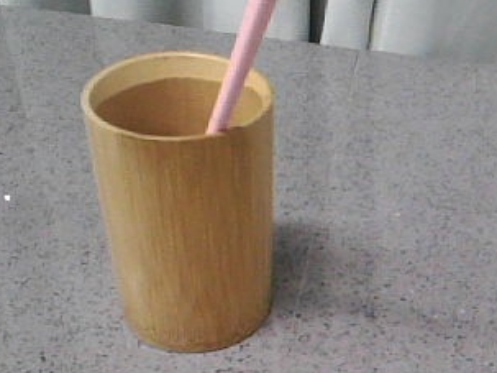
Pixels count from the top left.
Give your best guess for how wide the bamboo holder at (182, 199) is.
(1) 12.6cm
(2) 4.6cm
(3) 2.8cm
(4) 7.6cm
4
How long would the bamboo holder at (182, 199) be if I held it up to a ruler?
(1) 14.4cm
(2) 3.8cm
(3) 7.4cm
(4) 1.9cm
1
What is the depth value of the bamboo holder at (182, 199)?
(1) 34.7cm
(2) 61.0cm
1
